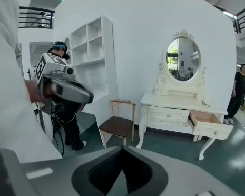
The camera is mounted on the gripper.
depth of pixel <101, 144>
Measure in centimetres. About 120.4 centimetres
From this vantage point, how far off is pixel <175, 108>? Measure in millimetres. About 703 millimetres
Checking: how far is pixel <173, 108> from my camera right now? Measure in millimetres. About 703 millimetres
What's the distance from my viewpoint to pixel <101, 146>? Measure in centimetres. About 117.2 centimetres
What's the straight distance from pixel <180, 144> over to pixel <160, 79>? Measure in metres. About 1.130 metres
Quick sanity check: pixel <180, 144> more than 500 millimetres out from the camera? Yes
